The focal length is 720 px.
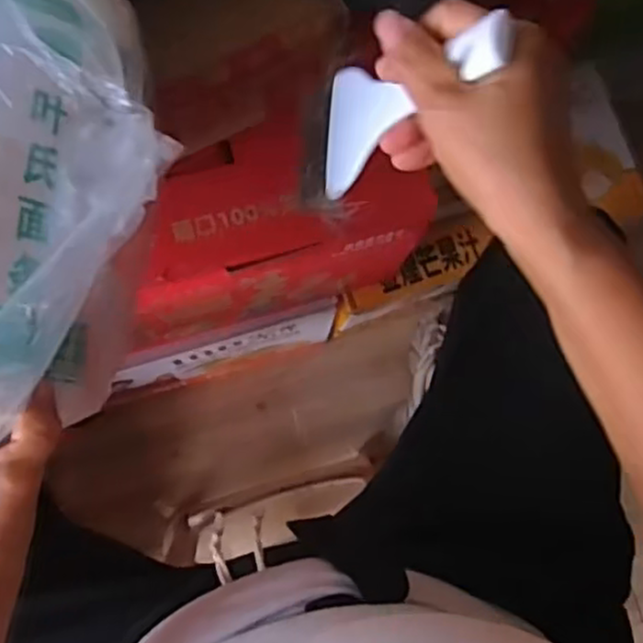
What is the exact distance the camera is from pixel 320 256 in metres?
0.591

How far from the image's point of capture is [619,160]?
2.558 ft

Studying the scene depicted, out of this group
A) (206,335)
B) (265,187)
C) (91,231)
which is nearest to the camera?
(91,231)

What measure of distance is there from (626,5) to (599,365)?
81.9cm

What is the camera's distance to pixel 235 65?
0.470 m

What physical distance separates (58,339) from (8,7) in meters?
0.155

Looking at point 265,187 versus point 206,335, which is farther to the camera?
point 206,335

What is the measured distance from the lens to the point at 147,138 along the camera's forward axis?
1.180 ft

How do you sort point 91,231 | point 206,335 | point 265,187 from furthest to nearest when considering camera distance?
point 206,335 → point 265,187 → point 91,231

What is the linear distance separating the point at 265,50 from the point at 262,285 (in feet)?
0.703

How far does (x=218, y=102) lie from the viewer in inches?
18.95

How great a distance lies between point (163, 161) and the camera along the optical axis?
0.371 meters

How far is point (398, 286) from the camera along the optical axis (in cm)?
78.2

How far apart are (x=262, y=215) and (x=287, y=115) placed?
0.249 feet

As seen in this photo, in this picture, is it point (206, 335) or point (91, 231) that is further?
point (206, 335)

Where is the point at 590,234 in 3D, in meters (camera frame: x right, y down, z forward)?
(0.108, -0.035, 0.288)

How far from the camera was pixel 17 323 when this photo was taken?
0.321 meters

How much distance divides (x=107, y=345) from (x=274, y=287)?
239mm

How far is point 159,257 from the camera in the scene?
0.536 m

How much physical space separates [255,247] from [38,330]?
0.241m

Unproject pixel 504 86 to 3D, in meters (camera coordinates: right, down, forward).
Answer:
(0.075, -0.095, 0.294)

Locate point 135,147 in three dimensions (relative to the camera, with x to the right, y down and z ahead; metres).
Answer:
(-0.090, -0.085, 0.358)
